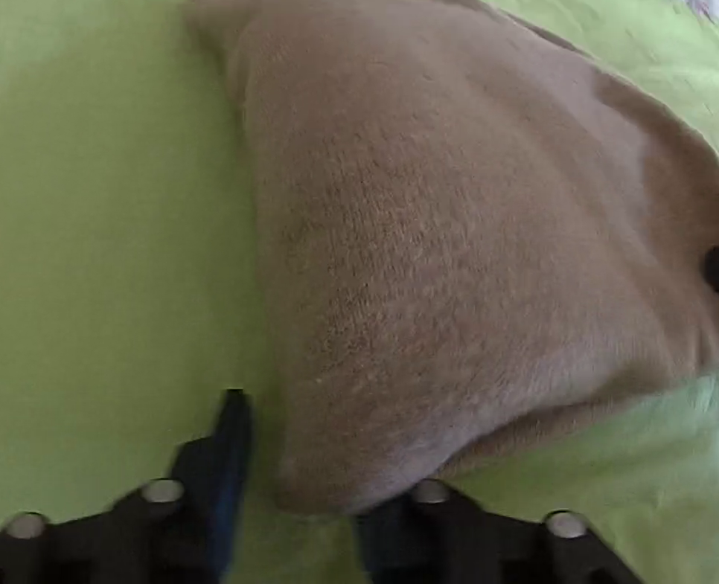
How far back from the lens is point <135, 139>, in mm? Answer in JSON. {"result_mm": 171}
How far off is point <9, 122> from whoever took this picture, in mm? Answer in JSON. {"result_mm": 166}
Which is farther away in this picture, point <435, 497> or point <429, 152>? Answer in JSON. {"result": "point <429, 152>"}
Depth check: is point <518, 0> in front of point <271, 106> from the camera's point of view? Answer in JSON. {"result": false}
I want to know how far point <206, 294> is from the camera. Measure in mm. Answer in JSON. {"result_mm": 134}
